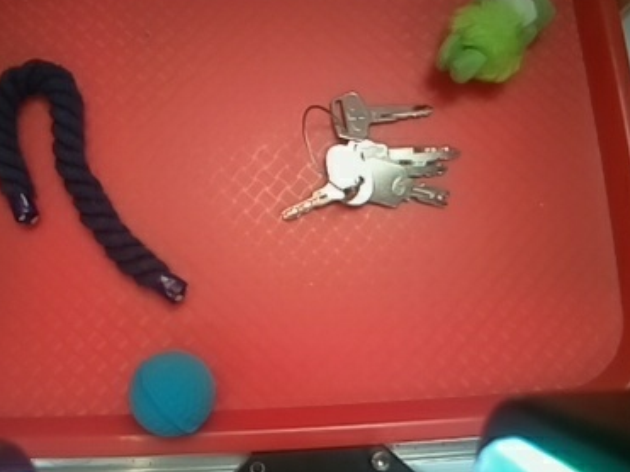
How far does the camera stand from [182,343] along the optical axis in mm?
287

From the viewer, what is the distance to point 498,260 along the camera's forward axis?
310 mm

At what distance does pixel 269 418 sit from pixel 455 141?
18.1cm

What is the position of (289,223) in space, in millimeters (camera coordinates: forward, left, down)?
(302, 13, -7)

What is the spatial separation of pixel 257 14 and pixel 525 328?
0.229 metres

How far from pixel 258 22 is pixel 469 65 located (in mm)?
119

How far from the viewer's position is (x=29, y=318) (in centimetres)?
28.1

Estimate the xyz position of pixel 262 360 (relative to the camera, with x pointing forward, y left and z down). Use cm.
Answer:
(29.0, 2.7, 6.5)

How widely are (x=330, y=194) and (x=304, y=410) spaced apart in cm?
11.4

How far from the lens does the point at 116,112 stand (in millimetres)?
303

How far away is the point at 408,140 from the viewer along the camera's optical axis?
0.316 meters

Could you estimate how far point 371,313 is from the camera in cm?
29.9

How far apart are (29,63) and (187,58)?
87mm

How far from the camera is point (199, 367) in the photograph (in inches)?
10.34

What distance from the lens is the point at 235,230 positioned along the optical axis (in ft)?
0.980

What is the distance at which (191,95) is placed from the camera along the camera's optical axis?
0.308 m

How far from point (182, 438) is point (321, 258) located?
0.116 metres

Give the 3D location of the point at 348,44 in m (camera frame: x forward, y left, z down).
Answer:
(0.322, -0.020, -0.109)
